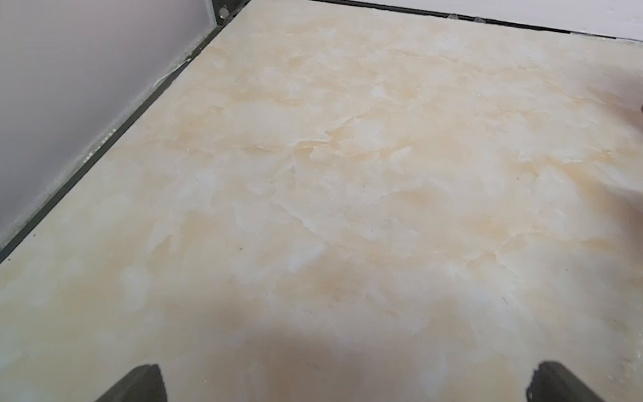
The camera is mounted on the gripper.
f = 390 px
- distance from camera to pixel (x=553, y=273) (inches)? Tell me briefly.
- The distance from the camera to pixel (x=553, y=273) is 8.0 in.
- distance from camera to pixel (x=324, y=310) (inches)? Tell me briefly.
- The distance from the camera to pixel (x=324, y=310) is 7.8 in.
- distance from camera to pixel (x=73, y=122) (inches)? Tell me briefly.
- The distance from the camera to pixel (x=73, y=122) is 12.0 in.
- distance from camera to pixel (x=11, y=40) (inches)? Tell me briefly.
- The distance from the camera to pixel (x=11, y=40) is 10.2 in.
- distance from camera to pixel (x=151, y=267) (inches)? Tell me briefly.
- The distance from the camera to pixel (x=151, y=267) is 8.5 in.
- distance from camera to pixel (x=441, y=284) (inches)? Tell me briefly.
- The distance from the camera to pixel (x=441, y=284) is 8.0 in.
